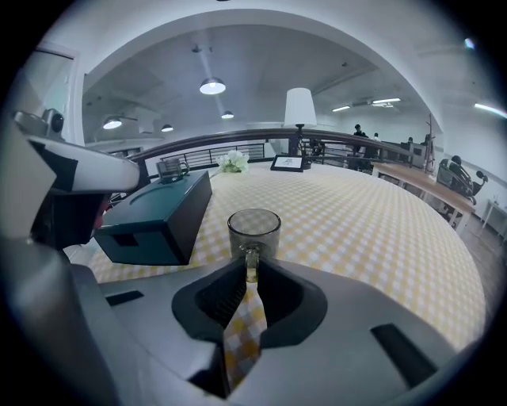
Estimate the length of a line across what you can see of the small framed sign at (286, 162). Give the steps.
True size ~ 13.5 cm
Opposite edges: (273, 162), (302, 164)
Apparent size = sqrt((302 - 273)**2 + (164 - 162)**2) = 29 px
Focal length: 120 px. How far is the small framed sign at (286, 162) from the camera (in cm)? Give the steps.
Distance = focal length * true size / apparent size = 120 * 13.5 / 29 = 55.9 cm
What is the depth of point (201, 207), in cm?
21.1
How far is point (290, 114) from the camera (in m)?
0.453
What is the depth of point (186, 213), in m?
0.141
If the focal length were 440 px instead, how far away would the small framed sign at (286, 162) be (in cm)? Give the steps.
Distance = focal length * true size / apparent size = 440 * 13.5 / 29 = 204.8 cm
